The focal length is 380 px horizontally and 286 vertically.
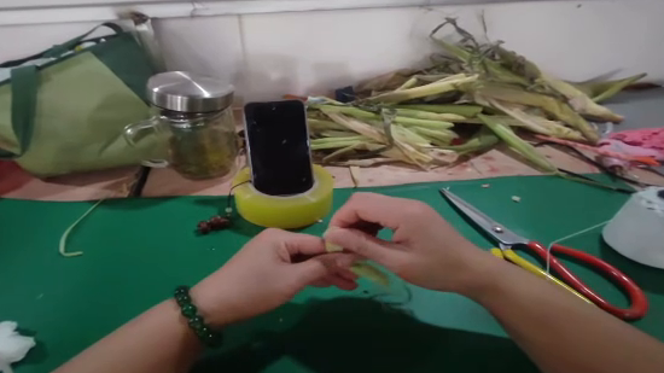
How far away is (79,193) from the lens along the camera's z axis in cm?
50.6

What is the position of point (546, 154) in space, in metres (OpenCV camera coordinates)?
(0.336, -0.071, 0.637)

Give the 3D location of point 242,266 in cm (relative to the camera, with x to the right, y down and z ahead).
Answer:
(-6.4, 7.3, 27.1)

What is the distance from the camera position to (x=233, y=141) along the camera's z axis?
1.695 ft

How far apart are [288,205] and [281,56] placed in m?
0.433

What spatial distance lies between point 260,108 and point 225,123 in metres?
0.084

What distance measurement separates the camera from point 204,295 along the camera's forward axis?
0.258 meters

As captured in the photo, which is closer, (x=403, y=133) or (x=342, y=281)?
(x=342, y=281)

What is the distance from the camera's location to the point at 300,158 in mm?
448

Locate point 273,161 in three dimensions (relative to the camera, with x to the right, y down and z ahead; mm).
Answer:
(-72, -40, 444)

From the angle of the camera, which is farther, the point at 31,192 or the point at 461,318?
the point at 31,192

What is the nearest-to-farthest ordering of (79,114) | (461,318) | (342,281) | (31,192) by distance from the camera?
(342,281) → (461,318) → (79,114) → (31,192)

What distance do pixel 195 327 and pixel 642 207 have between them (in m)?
0.421

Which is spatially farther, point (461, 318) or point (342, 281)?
point (461, 318)

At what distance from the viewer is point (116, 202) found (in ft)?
1.535

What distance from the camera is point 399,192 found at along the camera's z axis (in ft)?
1.692

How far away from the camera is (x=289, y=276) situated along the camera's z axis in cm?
27.4

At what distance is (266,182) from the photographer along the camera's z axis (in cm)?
45.0

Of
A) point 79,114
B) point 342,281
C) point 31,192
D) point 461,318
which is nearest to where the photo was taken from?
point 342,281

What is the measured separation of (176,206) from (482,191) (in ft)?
1.309

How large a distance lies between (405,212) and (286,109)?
0.231 m

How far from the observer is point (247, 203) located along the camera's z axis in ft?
1.473

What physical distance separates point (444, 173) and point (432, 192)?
6.9 centimetres
